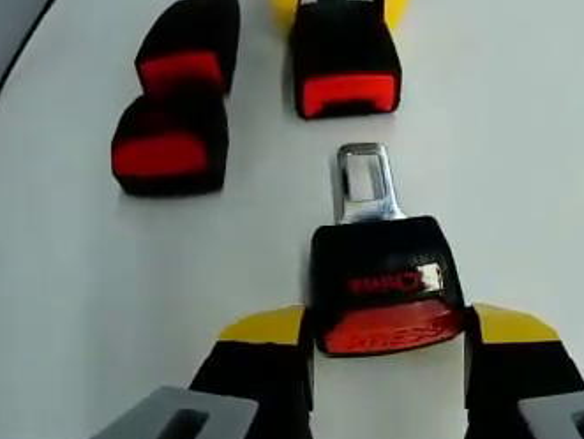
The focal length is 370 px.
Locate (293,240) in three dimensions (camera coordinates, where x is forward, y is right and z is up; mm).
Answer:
(158, 1, -9)

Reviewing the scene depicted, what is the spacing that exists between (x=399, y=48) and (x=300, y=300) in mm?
157

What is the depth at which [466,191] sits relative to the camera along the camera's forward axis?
15.8 centimetres

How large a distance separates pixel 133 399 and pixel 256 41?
0.206m

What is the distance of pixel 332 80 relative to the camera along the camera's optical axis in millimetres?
159

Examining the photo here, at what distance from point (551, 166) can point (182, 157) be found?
178 millimetres

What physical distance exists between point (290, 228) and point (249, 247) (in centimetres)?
1.9

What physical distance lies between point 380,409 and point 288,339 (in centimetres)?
5.9

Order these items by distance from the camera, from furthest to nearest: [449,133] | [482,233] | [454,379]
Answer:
[449,133] > [482,233] > [454,379]

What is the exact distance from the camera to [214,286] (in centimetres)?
15.3

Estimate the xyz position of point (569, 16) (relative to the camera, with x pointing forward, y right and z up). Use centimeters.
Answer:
(20.8, 22.0, 16.0)

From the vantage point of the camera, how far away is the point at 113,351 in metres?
0.144

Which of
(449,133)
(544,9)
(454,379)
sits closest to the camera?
(454,379)

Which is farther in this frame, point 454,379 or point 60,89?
point 60,89

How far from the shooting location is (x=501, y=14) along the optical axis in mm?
211

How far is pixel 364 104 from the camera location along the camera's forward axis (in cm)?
17.0

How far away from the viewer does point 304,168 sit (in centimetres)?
17.2

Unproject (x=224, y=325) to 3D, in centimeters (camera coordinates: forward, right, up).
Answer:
(14.6, -2.8, -4.3)

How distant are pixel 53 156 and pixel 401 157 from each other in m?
0.200

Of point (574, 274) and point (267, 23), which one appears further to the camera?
point (267, 23)

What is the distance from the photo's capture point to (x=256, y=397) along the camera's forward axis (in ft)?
0.243

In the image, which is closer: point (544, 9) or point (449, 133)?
point (449, 133)

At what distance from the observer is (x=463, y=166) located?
164mm
